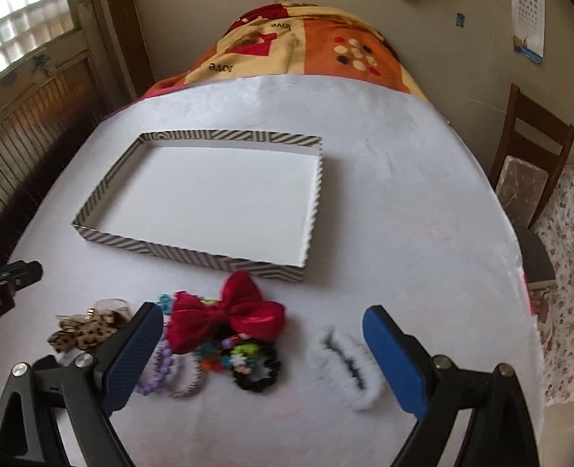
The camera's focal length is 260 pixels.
Report the depth value at the point at (97,364).
a. 28 millimetres
b. 59 millimetres
b
i need the depth for the point at (224,306)
a. 753 millimetres
b. 228 millimetres
c. 414 millimetres
b
the blanket at pixel (305,46) or the point at (163,295) nearer to camera
a. the point at (163,295)
b. the blanket at pixel (305,46)
a
The point at (63,306) and the point at (389,352): which of them is farther from the lens?
a. the point at (389,352)
b. the point at (63,306)
b
How far does the tray at pixel (204,258) sit from the blanket at pixel (305,46)?
a. 544 millimetres
b. 296 millimetres
a
is the camera less than 500 millimetres away from the tray at pixel (204,258)
a. Yes
b. No
a
What depth would a depth sensor at the camera report for the point at (114,241)?
a. 594 millimetres
b. 277 millimetres
c. 1272 millimetres
d. 2726 millimetres
b
In this picture, how far from the camera is the point at (59,301)?
a. 239 millimetres
b. 66 millimetres
c. 125 millimetres
d. 457 millimetres
a
